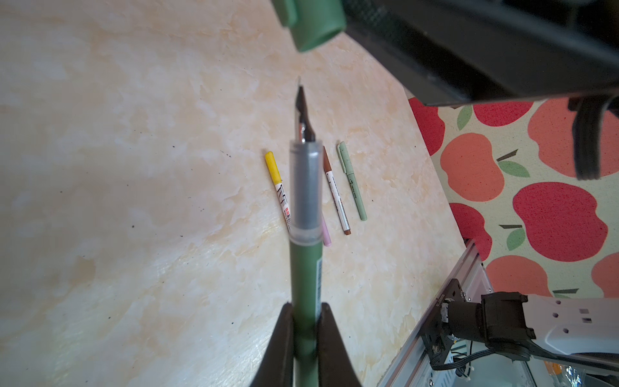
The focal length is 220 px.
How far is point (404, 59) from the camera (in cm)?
6.7
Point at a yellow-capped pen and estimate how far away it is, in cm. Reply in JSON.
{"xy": [269, 157], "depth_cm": 28.9}
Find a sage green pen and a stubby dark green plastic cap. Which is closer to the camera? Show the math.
Sage green pen: at (342, 152), depth ≈ 38.8 cm
Stubby dark green plastic cap: at (314, 19), depth ≈ 4.8 cm
Comparison: 4.8 < 38.8
Closer: stubby dark green plastic cap
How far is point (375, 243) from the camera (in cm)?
38.8
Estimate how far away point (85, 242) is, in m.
0.176
